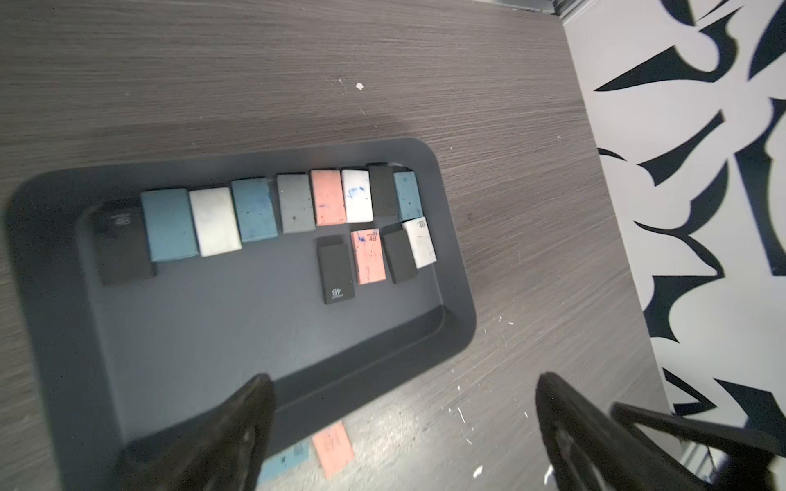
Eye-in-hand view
Query: What is the projected distance from the fingertips to the storage box at (x=213, y=323) along the approach direction in inches?
Result: The gripper's remaining advance to be level with the storage box at (x=213, y=323) is 3.4 inches.
Query: Tell me whether the storage box at (x=213, y=323) is left or right of the end effector.
Result: To line up with the storage box at (x=213, y=323), the gripper must shift left.
